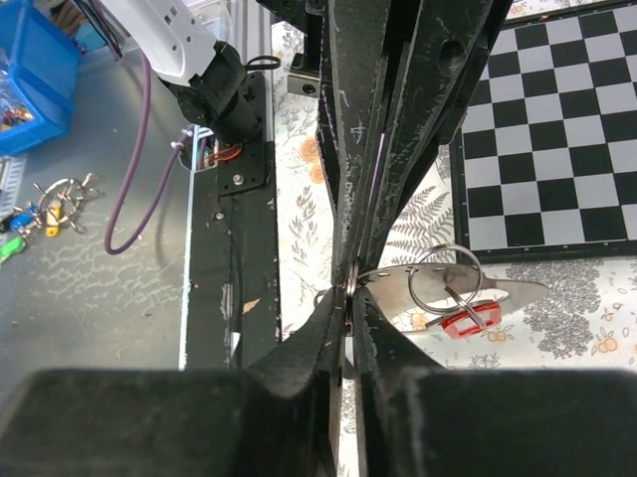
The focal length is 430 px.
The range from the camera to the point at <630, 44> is 449 millimeters.
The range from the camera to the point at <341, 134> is 138 millimeters.
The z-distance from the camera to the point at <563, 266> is 410 millimeters.
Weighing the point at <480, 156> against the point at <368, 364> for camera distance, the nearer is the point at <368, 364>.
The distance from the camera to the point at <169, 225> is 606 millimeters.
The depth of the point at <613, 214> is 392 millimeters.
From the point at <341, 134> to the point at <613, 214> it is 376 millimeters.
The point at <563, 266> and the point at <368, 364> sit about 404 millimeters from each other.
